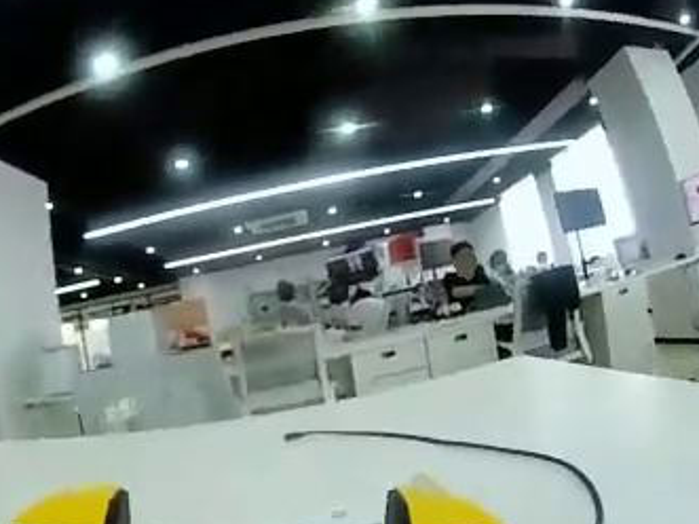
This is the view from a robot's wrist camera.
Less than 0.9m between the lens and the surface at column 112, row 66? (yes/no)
No

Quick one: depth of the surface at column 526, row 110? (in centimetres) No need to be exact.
501cm.

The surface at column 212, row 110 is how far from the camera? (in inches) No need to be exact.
Close to 146in.

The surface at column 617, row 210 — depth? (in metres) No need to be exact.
Maybe 5.30m.

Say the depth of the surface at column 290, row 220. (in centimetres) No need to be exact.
About 510cm.

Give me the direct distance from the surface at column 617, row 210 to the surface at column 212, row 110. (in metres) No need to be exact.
I get 5.19m.

